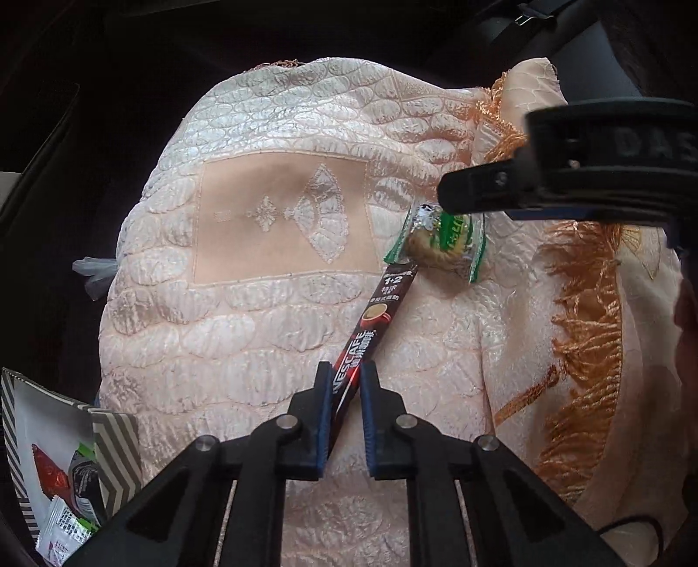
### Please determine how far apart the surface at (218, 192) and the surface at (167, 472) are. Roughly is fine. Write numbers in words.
Seventeen centimetres.

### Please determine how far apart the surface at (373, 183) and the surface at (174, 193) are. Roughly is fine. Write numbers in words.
Sixteen centimetres.

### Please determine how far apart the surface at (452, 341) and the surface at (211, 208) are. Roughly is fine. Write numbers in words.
Nineteen centimetres.

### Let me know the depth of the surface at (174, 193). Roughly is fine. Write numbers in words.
Sixteen centimetres.

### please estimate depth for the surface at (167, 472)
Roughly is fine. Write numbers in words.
Five centimetres.

